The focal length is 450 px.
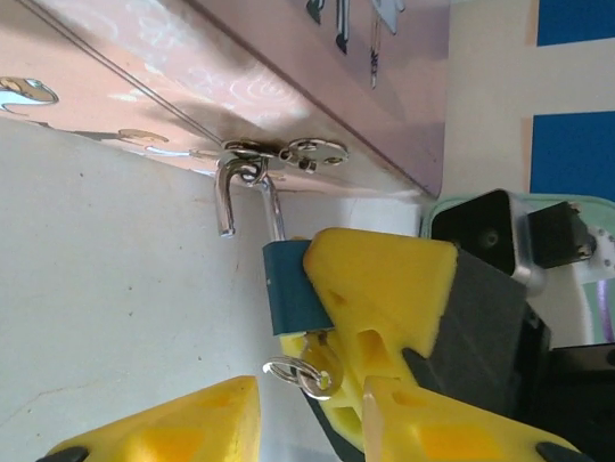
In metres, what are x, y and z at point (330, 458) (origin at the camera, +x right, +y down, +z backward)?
(0.018, 0.171, -0.336)

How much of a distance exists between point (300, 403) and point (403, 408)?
22.6 cm

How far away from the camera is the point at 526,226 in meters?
0.184

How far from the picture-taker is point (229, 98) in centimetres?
9.3

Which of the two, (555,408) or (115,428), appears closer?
(115,428)

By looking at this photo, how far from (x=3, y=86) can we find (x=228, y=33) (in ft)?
0.192

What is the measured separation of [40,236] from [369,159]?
0.100m

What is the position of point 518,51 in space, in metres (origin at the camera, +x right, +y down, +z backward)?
(0.324, -0.275, -0.685)

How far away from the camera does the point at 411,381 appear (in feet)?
0.345

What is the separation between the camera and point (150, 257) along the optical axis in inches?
6.53

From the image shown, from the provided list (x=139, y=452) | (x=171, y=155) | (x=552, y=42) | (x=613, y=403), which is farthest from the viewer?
(x=552, y=42)

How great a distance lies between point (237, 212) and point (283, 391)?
0.382ft

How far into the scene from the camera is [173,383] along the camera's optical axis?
179 millimetres

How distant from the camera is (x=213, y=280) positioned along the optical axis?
200mm

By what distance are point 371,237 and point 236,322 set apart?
0.116m

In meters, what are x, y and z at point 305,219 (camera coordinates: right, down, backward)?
(-0.001, -0.007, -0.280)

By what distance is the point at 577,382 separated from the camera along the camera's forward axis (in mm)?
136

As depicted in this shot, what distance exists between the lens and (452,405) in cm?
7.6

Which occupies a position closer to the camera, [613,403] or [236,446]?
[236,446]

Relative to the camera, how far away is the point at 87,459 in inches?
2.39

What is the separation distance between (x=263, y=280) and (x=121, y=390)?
9.8 centimetres

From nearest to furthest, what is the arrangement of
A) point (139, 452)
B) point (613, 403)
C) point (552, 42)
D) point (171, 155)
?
point (139, 452)
point (613, 403)
point (171, 155)
point (552, 42)

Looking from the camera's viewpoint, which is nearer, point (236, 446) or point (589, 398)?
point (236, 446)
